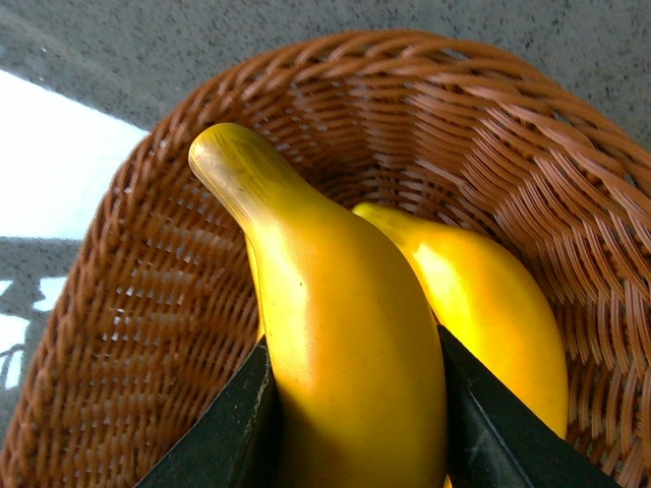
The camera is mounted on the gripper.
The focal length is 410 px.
Prompt: Roughly how far is pixel [26, 450] from pixel [483, 451] in the actual scene? Tell me briefly.
Response: In the real scene, pixel [26, 450] and pixel [483, 451] are separated by 202 mm, point to point.

Prompt: Determine whether pixel [156, 230] is located at a distance greater than 100 mm from the camera. (yes/no)
Response: Yes.

Prompt: For my depth test, please say which of pixel [547, 84] and pixel [306, 126] is the farther object. Tell me briefly.
Response: Comparing pixel [547, 84] with pixel [306, 126], the object at greater depth is pixel [306, 126].

Prompt: Is pixel [483, 451] or pixel [26, 450] the nearer one? Tell me briefly.
Response: Between pixel [483, 451] and pixel [26, 450], the one more in the foreground is pixel [483, 451].

Prompt: am i right that pixel [372, 50] is further from camera than pixel [531, 438]
(yes/no)
Response: Yes.

Prompt: Tell me how far it is between pixel [156, 230] and pixel [547, 84]. Tell me briefly.
Response: The real-world distance between pixel [156, 230] and pixel [547, 84] is approximately 163 mm.

Prompt: What is the distance between pixel [531, 438] and pixel [372, 50], measured point to point? Tell me briefly.
Response: The 3D distance between pixel [531, 438] and pixel [372, 50] comes to 125 mm.

